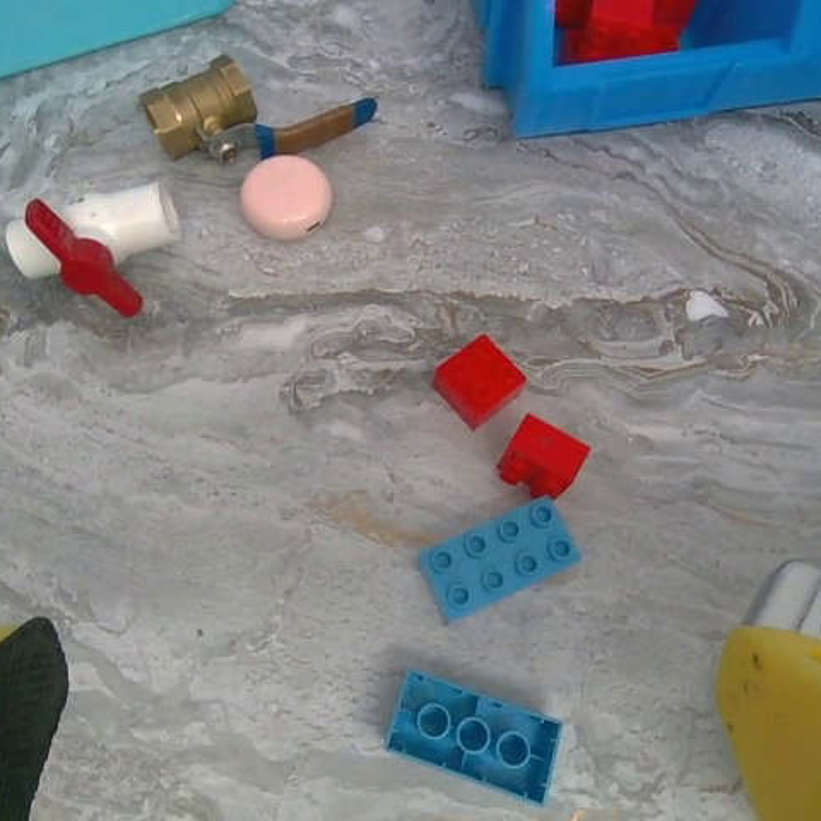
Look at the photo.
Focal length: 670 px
If you sort the red handle and the round pink disc by negative x ascending, which is at index 0, the round pink disc or the red handle?
[1] the red handle
[2] the round pink disc
-> [2] the round pink disc
Sweeping your eyes across the image from right to left, which do you reach first, the red handle or the small red studded plastic brick at (478, 380)?
[1] the red handle
[2] the small red studded plastic brick
-> [2] the small red studded plastic brick
Which way would a fan aimed from the brass fitting at the small red studded plastic brick at (478, 380) push the air, right or left as seen by the camera?
[1] left
[2] right
-> [2] right
Reading the image from its top edge downward, does the small red studded plastic brick at (478, 380) come before the brass fitting?
[1] yes
[2] no
-> [2] no
Should someone behind the camera, looking the same way, grab the brass fitting with their right or left hand if they want to reach across their body?
[1] right
[2] left
-> [1] right
If rows were numbered upward starting from the bottom edge, which of the brass fitting or the red handle would be in a lower-numbered row?
[1] the brass fitting
[2] the red handle
-> [2] the red handle
